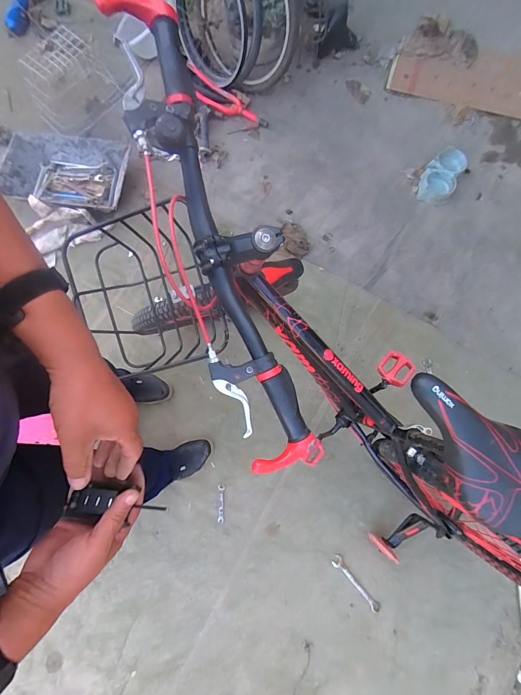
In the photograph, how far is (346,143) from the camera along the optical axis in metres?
1.324

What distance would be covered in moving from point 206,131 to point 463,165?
1025mm

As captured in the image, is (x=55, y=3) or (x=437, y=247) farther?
(x=55, y=3)

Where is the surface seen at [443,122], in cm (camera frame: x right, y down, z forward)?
(72.2, -88.5, 127.1)

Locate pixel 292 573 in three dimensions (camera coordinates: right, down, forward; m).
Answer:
(0.099, 0.693, 0.993)

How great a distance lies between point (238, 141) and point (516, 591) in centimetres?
186.4

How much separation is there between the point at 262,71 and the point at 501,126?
39.46 inches

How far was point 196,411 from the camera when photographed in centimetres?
112.2

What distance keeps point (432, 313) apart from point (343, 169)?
0.674 metres

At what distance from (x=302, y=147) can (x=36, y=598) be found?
1.542 metres

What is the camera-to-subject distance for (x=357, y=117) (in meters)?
1.336

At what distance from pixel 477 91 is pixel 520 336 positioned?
0.977 metres

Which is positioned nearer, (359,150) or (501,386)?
(501,386)

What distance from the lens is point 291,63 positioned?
1.383m

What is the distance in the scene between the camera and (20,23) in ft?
4.889

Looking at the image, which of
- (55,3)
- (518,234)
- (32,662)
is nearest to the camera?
(32,662)

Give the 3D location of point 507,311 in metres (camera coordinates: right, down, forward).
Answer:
(0.879, -0.129, 1.152)

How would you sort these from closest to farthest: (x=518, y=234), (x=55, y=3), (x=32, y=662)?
(x=32, y=662), (x=518, y=234), (x=55, y=3)

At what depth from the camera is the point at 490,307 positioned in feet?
3.808

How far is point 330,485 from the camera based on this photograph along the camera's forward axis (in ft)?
3.478

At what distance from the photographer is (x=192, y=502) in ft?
3.410

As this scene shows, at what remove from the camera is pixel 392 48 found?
1.250 m

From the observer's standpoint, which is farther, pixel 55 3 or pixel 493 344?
pixel 55 3
